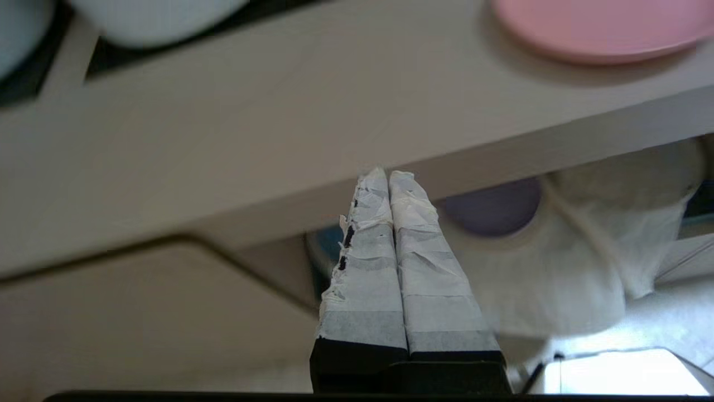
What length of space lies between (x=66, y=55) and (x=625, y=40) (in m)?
0.729

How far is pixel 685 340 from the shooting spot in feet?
3.136

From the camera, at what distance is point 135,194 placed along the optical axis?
37.4 cm

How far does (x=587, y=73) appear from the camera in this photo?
314mm

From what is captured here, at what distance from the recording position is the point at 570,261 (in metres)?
0.677

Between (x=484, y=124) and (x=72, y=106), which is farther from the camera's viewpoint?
(x=72, y=106)

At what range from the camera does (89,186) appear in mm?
398

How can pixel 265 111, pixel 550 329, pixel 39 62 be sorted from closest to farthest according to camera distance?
pixel 265 111 → pixel 39 62 → pixel 550 329

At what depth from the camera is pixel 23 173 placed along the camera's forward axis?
0.436m

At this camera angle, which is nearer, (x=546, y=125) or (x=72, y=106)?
(x=546, y=125)

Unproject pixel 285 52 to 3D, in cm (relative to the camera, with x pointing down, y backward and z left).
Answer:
(-18.1, -42.1, 8.8)

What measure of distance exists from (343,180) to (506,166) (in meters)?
0.151

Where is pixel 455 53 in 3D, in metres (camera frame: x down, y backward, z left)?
(-0.154, -0.361, -0.097)

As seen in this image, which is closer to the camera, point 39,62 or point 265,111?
point 265,111

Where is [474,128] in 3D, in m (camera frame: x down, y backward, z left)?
(-0.068, -0.313, -0.101)

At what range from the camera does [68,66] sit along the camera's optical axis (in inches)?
20.70

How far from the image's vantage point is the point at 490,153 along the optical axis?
31.5 cm

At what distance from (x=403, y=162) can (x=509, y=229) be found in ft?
1.498

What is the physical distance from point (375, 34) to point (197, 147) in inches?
9.13

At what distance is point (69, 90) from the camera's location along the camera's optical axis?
49.6cm

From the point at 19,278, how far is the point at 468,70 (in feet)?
1.737

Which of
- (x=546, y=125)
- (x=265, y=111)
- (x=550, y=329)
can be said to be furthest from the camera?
(x=550, y=329)

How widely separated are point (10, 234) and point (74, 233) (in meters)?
0.092
